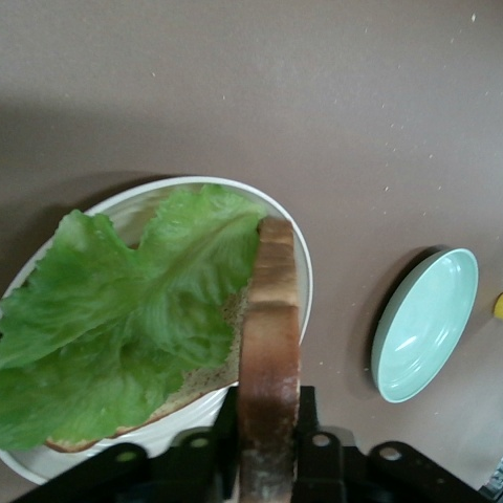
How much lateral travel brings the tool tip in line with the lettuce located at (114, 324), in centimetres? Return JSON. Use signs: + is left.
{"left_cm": 7.8}
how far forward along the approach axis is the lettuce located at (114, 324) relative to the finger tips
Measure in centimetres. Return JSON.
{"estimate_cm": 3.4}
